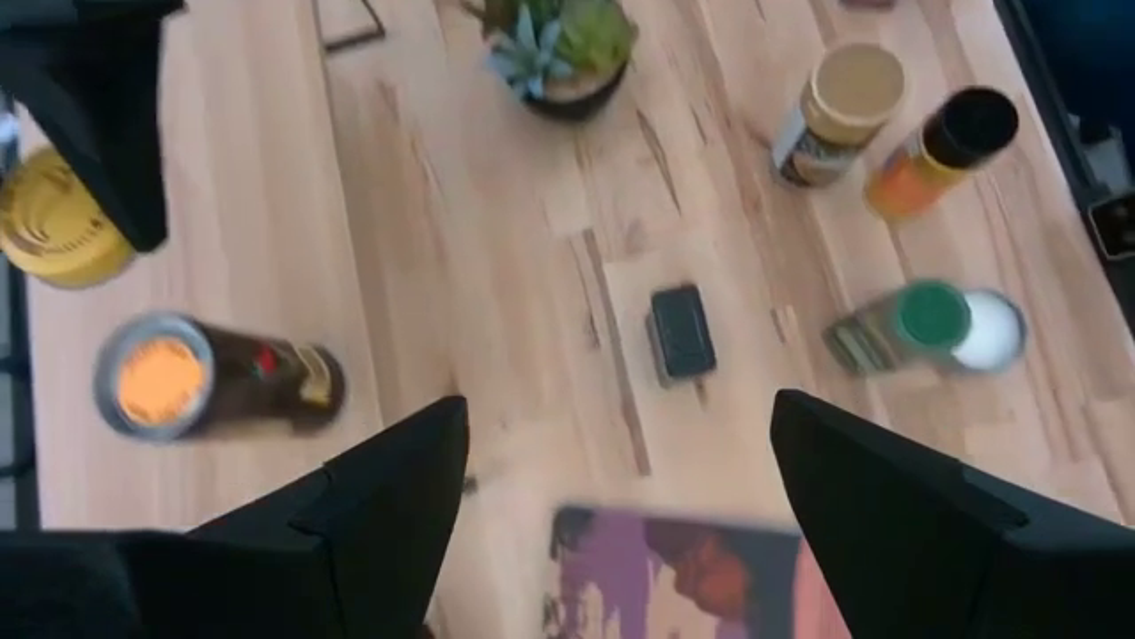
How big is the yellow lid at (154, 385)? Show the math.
Actual size ~ 3.3 cm
Endpoints: (128, 418), (187, 347)
Size in the image = sqrt((187 - 128)**2 + (418 - 347)**2) = 92 px
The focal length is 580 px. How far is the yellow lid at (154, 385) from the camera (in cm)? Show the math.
Depth = focal length * actual size / size in the image = 580 * 3.3 / 92 = 20.8 cm
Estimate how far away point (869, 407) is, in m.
0.42
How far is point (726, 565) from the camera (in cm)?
40.2
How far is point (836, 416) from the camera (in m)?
0.09
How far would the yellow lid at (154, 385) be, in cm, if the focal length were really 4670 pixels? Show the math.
Depth = focal length * actual size / size in the image = 4670 * 3.3 / 92 = 167.5 cm
